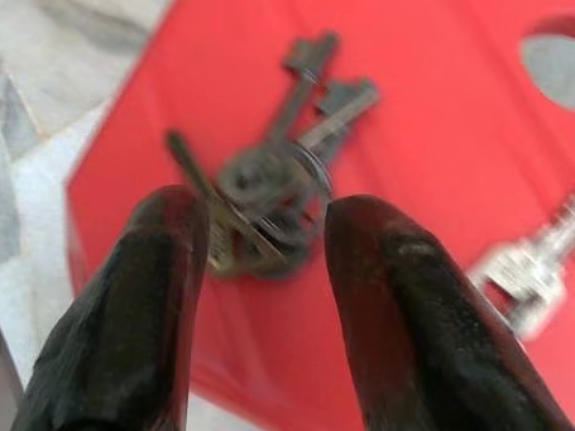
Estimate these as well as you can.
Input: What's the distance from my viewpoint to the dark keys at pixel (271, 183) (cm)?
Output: about 14.2 centimeters
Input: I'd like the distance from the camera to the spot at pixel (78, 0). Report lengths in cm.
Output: about 76.5 centimeters
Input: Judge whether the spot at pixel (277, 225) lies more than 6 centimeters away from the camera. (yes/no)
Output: yes
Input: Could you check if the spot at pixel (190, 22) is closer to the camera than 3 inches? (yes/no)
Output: no
